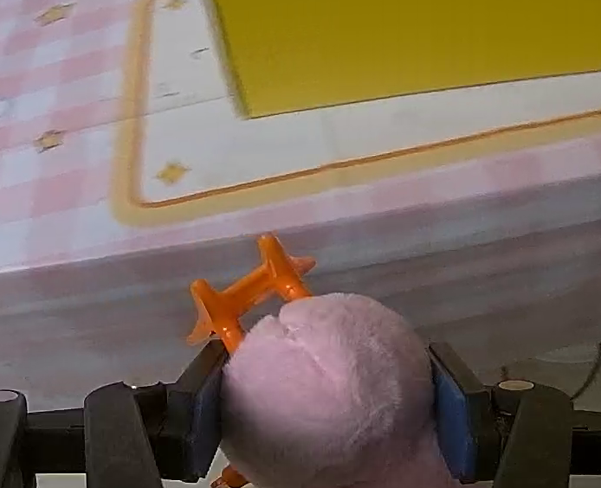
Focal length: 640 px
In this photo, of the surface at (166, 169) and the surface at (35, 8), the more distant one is the surface at (35, 8).
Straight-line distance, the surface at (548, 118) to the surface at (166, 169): 7.3 inches.
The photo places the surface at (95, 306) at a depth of 11.8 inches.
